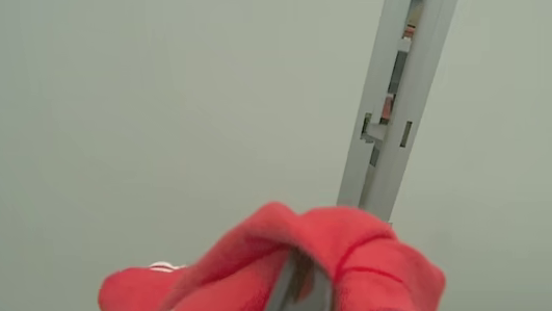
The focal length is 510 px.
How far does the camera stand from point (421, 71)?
24.70 inches

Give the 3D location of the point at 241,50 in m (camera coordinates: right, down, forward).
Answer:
(-0.037, -0.117, 0.588)

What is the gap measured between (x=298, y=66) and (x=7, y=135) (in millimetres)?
334

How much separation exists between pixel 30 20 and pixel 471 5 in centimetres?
48.6

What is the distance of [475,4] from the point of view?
23.67 inches

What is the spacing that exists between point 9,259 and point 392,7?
21.75 inches

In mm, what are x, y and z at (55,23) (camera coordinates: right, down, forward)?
(-226, -135, 555)

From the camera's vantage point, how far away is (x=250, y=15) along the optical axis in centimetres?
57.6

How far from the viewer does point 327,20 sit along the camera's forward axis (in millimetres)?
589

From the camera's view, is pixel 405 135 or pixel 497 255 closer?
pixel 405 135

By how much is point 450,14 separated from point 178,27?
0.32 m

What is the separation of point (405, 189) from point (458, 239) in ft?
0.41

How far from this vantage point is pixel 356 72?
616 mm

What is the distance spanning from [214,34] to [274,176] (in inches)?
7.28

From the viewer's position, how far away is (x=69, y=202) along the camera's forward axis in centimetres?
62.6

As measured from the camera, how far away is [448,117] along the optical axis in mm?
651

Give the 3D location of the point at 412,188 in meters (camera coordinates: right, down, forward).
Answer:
(0.186, 0.046, 0.680)

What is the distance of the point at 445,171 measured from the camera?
2.221 feet

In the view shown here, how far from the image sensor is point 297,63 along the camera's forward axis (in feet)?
1.98
